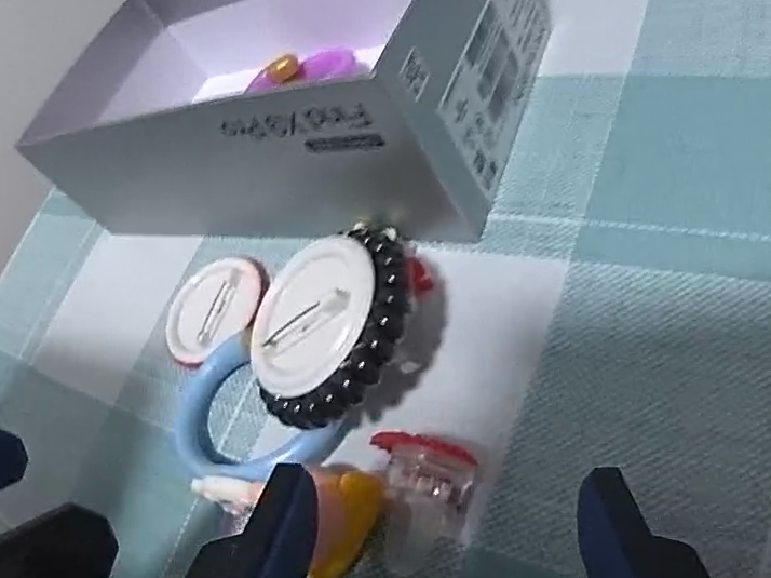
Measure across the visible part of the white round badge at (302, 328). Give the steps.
Real span ≈ 4.2 cm
Edge pixels: (262, 387), (362, 244)
Apparent span = sqrt((362 - 262)^2 + (387 - 244)^2) = 174 px
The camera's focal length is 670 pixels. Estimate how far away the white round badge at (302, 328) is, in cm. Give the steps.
Depth = focal length * real span / apparent span = 670 * 4.2 / 174 = 16.2 cm
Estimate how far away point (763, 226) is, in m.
0.149
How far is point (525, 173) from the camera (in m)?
0.189
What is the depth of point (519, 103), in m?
0.199
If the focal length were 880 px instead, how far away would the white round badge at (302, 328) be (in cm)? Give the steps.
Depth = focal length * real span / apparent span = 880 * 4.2 / 174 = 21.2 cm
